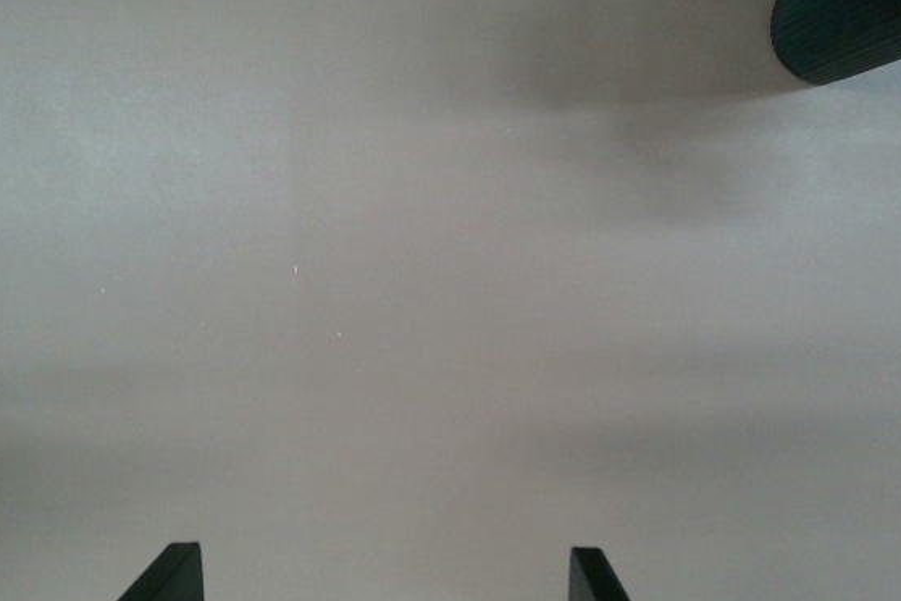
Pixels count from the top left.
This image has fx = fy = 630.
Query: How far is the dark ribbed cylinder laterally from where the fingertips are, in cm?
Result: 28.4 centimetres to the right
Query: I want to know how far the dark ribbed cylinder is from the camera. In cm, please.
Result: 38.8 centimetres
Query: Up or down, and how much, to bring the fingers in line with the dark ribbed cylinder in the wrist camera picture, in cm?
Result: 23.7 centimetres up
